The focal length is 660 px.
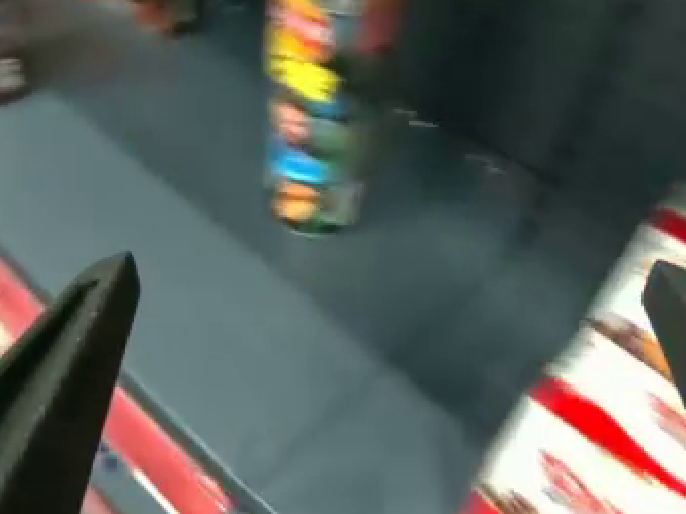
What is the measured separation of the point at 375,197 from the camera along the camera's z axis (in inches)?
20.39

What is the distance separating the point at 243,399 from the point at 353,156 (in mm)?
175

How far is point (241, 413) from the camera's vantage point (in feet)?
1.255

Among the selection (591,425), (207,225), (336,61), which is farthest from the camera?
(207,225)

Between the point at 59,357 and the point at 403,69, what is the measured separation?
475 millimetres

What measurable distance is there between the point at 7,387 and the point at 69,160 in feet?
1.520

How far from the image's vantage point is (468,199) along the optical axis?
0.528 metres

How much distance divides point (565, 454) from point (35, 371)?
24.0cm

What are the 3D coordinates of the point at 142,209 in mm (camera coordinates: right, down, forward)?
(-144, -34, 484)

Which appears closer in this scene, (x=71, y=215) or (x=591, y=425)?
(x=591, y=425)

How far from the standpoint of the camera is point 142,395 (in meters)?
0.386

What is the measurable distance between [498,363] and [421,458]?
8.9 centimetres

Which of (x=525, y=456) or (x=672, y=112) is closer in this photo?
(x=525, y=456)

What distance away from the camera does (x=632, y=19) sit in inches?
15.58

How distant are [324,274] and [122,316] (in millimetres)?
347

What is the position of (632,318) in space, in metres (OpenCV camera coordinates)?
(0.117, 0.025, 0.265)

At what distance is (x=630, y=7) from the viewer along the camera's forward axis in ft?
1.290

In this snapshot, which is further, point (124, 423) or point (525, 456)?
point (124, 423)

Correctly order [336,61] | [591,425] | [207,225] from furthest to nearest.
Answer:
1. [207,225]
2. [336,61]
3. [591,425]

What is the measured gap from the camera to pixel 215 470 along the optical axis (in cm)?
36.0

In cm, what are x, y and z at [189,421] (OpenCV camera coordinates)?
(-8.8, 9.4, 37.5)

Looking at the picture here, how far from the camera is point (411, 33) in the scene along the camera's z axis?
20.02 inches

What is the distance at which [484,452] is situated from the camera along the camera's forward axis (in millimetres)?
383
